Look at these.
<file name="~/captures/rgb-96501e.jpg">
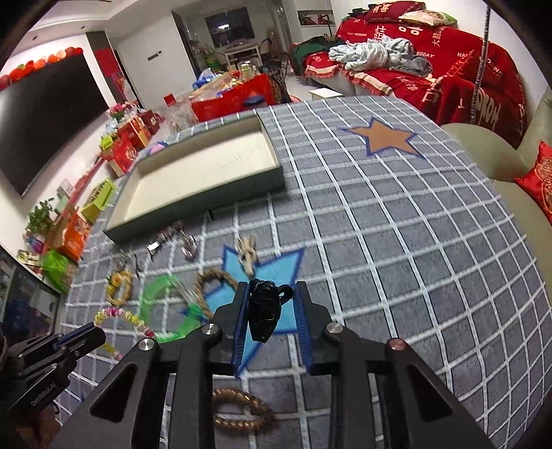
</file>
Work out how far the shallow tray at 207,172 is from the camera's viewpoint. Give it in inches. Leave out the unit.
13

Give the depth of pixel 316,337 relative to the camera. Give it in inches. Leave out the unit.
3

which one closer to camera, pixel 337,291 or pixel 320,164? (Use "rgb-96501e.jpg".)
pixel 337,291

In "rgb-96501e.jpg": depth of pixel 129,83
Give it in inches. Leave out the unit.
116

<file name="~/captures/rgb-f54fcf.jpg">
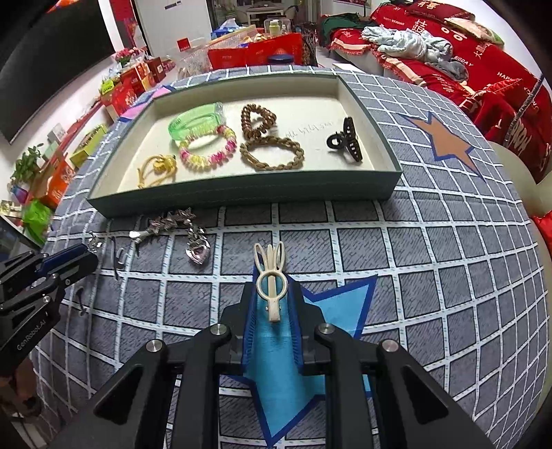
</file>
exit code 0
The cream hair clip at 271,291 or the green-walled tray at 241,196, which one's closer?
cream hair clip

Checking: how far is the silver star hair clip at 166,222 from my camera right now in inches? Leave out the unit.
6

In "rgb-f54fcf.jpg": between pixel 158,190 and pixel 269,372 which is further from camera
pixel 158,190

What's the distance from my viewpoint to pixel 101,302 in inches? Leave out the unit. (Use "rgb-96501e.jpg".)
9

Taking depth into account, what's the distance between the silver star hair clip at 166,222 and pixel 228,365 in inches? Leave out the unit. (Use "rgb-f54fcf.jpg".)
5

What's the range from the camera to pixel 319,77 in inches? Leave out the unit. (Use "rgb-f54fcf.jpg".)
9

